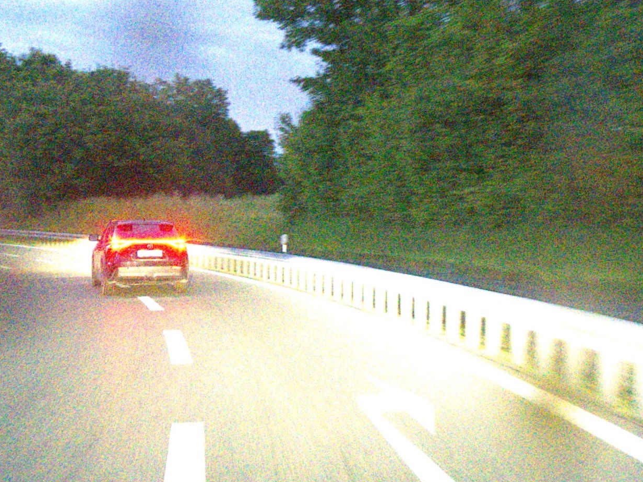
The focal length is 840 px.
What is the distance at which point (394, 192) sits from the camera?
21.7m

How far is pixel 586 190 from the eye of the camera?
14.8m

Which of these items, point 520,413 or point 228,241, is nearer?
point 520,413

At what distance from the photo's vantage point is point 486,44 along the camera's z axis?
17479 mm

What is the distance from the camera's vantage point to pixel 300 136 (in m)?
26.5

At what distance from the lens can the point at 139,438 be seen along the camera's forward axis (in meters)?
6.33

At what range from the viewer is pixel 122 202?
1905 inches

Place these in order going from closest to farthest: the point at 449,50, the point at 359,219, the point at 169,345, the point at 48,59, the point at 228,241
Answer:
1. the point at 169,345
2. the point at 449,50
3. the point at 359,219
4. the point at 228,241
5. the point at 48,59

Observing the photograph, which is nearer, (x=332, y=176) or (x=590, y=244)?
(x=590, y=244)

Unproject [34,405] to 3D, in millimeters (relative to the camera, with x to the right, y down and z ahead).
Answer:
(-2523, 1377, 7445)

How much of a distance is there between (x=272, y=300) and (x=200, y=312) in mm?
2430

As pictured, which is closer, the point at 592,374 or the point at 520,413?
the point at 520,413

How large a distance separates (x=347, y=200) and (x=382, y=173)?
7.60ft

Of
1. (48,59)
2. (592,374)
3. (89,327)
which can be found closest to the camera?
(592,374)

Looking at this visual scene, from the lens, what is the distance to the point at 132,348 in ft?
35.5

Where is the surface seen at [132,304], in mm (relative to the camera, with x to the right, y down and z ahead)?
(-3718, 1192, 16638)

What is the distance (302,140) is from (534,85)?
1073cm

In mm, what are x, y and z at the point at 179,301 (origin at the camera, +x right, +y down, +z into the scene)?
(-2894, 1173, 17290)

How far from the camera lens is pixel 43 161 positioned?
181ft

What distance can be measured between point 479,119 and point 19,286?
40.4 ft

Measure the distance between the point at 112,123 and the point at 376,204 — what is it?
3581 cm

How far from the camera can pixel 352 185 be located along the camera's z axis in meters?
25.5

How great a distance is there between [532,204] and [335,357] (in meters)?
7.27
